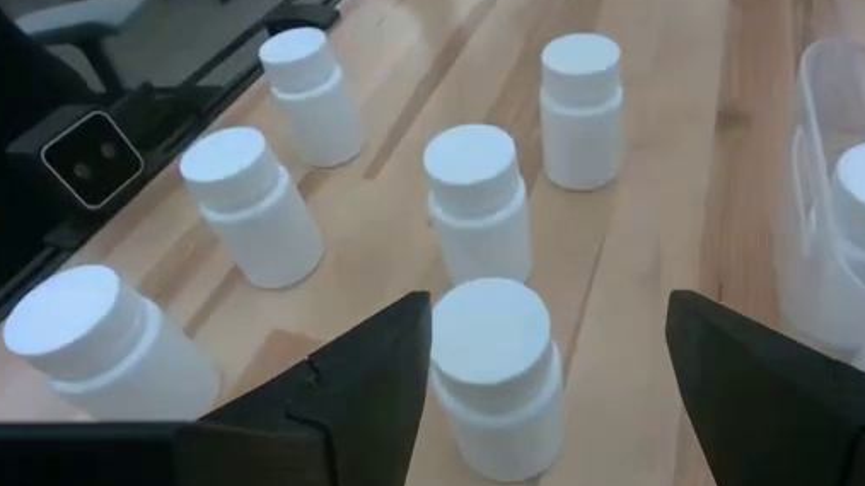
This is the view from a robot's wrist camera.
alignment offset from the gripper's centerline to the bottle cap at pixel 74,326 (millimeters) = left: 145, then down: 38
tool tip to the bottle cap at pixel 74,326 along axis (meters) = 0.055
